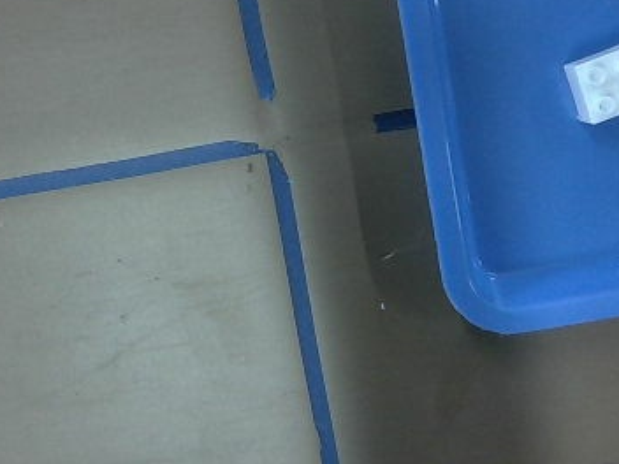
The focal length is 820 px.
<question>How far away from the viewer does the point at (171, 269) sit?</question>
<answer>45.6 cm.</answer>
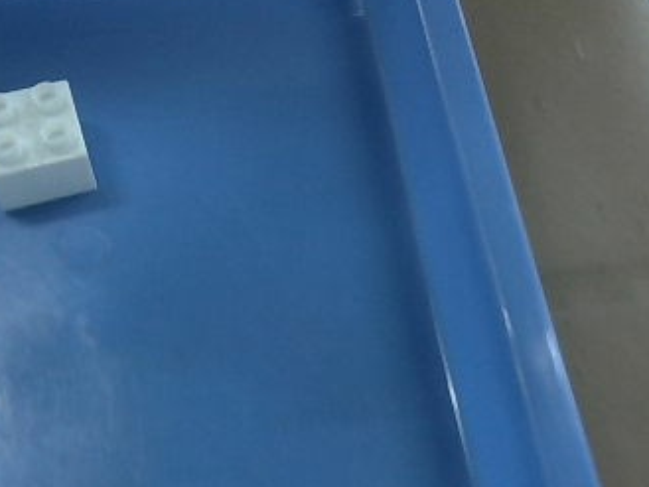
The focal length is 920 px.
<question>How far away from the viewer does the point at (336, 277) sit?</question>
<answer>29.3 cm.</answer>
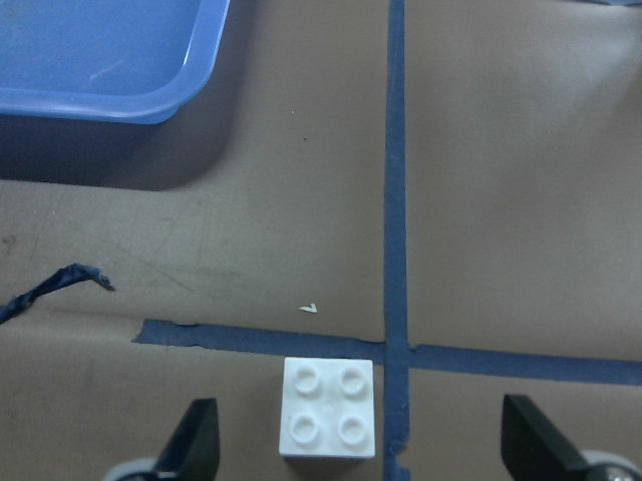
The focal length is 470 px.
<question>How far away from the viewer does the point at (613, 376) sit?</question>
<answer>18.8 cm.</answer>
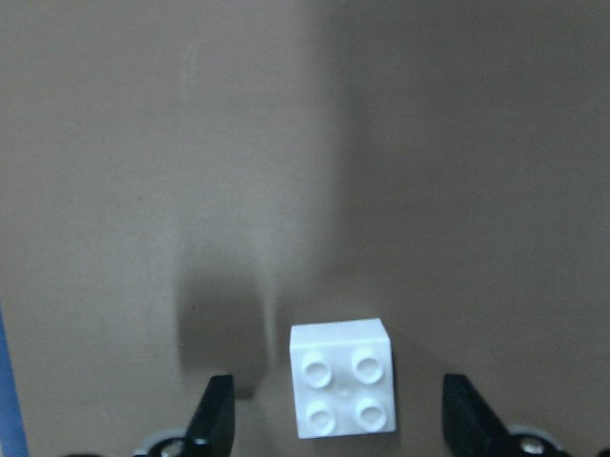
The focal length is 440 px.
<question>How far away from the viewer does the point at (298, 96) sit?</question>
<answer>14.9 cm.</answer>
